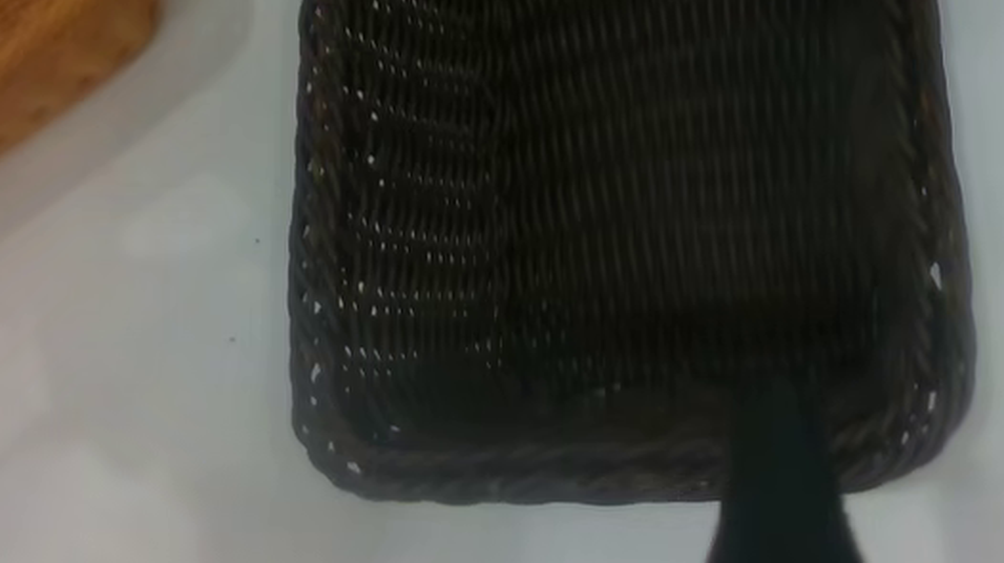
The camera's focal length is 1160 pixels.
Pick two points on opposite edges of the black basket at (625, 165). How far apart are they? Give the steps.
Physical size ≈ 19.0 cm
Opposite edges: (300, 90), (943, 90)
Size in the image = 943 − 300 = 643 px
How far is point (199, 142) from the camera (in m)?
0.472
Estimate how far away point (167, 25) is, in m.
0.491
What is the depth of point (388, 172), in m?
0.375
